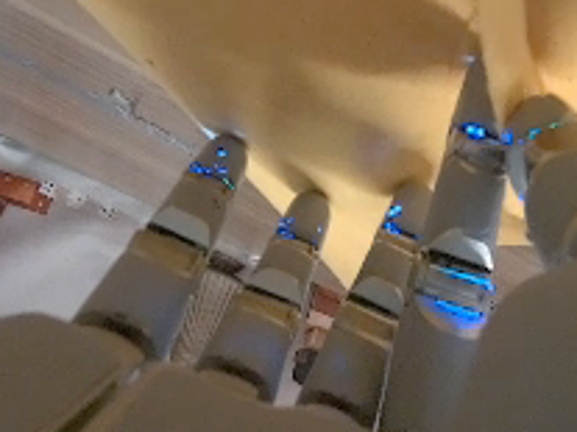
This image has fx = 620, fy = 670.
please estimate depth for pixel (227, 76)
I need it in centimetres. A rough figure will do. 16 centimetres
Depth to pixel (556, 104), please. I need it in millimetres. 108 millimetres
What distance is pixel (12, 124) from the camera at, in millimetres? 463 millimetres
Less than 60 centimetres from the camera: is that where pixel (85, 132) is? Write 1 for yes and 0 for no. 1
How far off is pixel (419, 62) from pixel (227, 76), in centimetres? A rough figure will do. 5 centimetres
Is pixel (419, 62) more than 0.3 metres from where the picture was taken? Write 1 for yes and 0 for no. 0
